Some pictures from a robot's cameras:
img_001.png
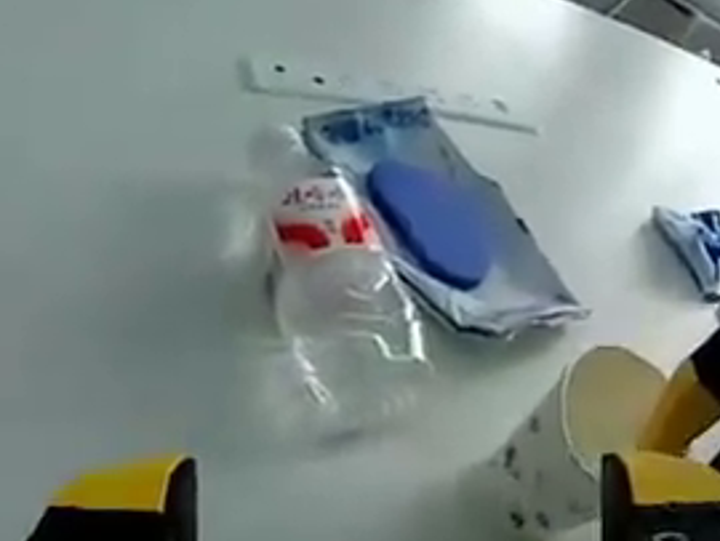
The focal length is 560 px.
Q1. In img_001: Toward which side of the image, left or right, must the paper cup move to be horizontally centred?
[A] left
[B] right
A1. A

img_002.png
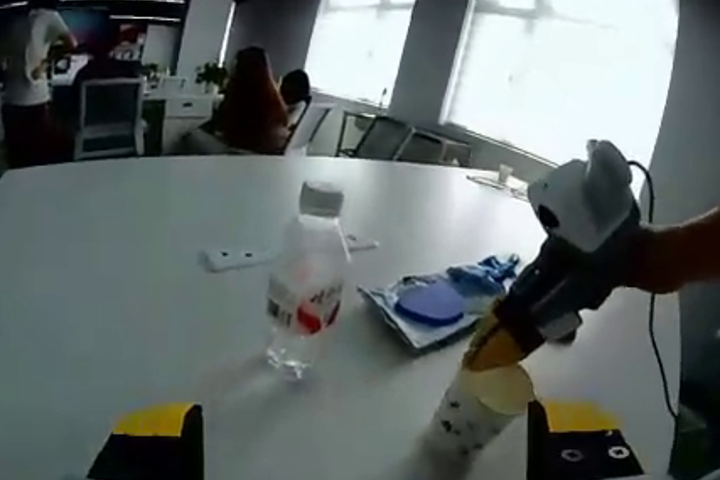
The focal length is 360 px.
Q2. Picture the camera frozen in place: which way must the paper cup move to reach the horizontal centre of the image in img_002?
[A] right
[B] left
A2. B

